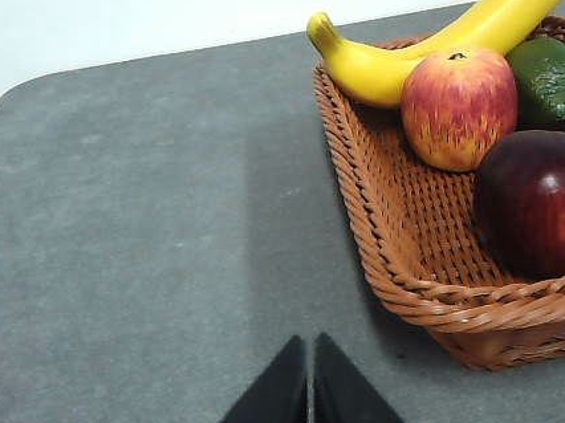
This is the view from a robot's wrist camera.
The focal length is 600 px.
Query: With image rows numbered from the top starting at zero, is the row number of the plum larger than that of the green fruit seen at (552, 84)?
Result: yes
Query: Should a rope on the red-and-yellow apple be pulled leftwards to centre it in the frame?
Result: yes
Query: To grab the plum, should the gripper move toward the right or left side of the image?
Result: right
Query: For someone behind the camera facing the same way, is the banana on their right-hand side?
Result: yes
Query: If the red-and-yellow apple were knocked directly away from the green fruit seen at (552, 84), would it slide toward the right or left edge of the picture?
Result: left
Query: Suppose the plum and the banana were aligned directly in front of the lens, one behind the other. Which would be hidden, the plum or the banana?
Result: the banana
